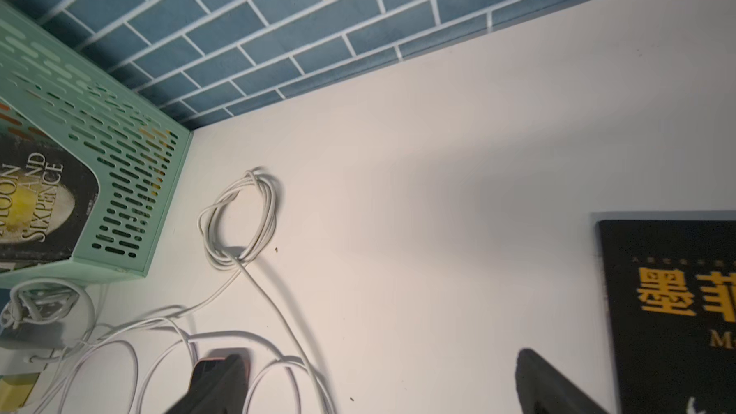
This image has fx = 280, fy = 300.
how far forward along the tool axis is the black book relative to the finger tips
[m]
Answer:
0.072 meters
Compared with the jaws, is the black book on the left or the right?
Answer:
right
